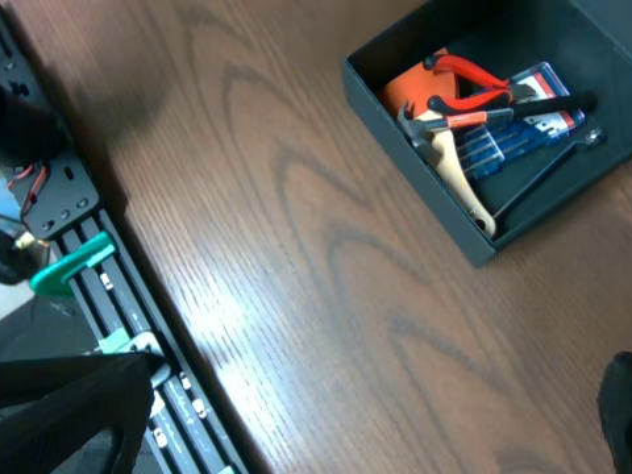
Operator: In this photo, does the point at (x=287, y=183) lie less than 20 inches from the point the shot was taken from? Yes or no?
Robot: yes
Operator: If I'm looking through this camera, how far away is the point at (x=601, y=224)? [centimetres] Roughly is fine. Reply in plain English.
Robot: From where the picture was taken, the point at (x=601, y=224) is about 36 centimetres away.
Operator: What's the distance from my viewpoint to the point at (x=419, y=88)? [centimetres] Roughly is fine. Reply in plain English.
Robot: The camera is separated from the point at (x=419, y=88) by 38 centimetres.
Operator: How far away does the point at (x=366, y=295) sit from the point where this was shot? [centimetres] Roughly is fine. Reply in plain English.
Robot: The camera is separated from the point at (x=366, y=295) by 38 centimetres.
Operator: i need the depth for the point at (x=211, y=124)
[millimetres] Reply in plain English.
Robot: The camera sees the point at (x=211, y=124) at a depth of 443 millimetres.
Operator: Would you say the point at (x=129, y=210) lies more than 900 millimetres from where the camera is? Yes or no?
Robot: no
